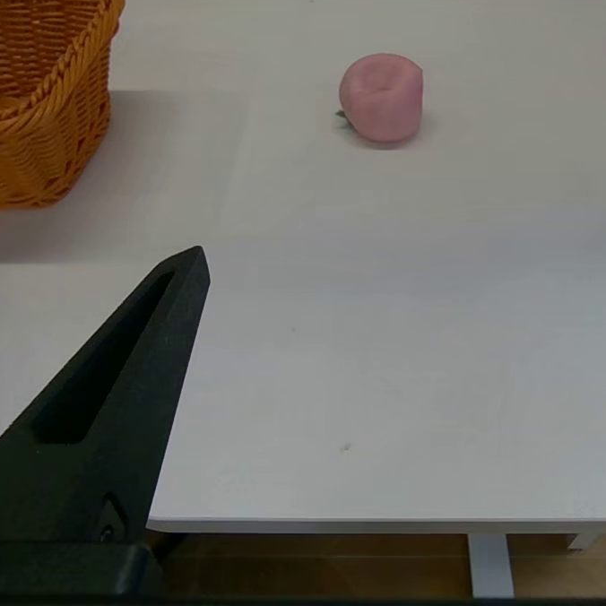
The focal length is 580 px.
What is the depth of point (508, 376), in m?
0.295
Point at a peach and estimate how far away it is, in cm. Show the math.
Position in the image: (383, 84)
Edge pixels: (380, 54), (380, 142)
Size in the image = 142 − 54 = 88 px
Actual size ≈ 6.6 cm
Distance = focal length × actual size ÷ size in the image = 580 × 6.6 ÷ 88 = 43.5 cm
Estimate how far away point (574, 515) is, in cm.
24.8
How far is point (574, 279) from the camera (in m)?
0.339
